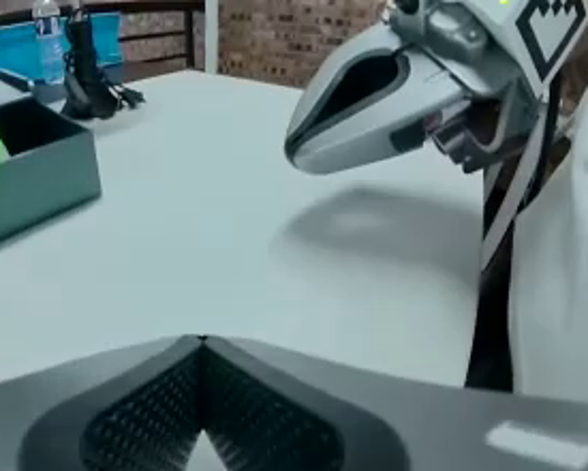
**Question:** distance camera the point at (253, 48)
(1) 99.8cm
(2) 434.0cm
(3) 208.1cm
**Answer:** 3

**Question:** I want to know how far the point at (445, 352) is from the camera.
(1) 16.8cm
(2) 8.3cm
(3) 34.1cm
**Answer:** 1

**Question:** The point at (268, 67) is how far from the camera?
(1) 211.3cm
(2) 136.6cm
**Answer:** 1

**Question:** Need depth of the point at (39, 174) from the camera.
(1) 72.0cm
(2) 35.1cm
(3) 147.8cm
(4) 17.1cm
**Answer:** 4

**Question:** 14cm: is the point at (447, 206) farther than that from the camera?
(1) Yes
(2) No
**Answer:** 1

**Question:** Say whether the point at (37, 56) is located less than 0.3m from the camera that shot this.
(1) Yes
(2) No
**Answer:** 2

